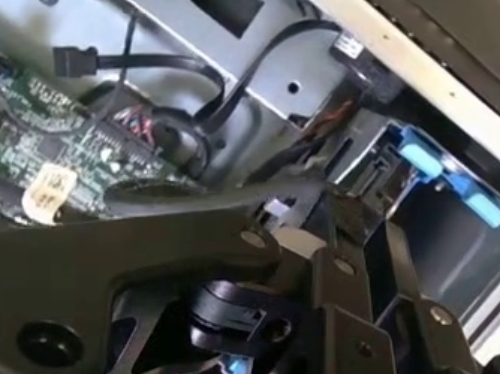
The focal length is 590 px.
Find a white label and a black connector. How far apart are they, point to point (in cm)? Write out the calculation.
White label: pixel (47, 193), depth ≈ 21.1 cm
Black connector: pixel (71, 62), depth ≈ 27.6 cm
Gap across the image ≈ 7.3 cm
Depth gap = 27.6 - 21.1 = 6.5 cm
Straight-line distance = √(gap across the image² + depth gap²) = √(7.3² + 6.5²) = 9.8 cm
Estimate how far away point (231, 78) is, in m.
0.24
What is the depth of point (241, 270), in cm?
10.3
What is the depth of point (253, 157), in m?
0.34
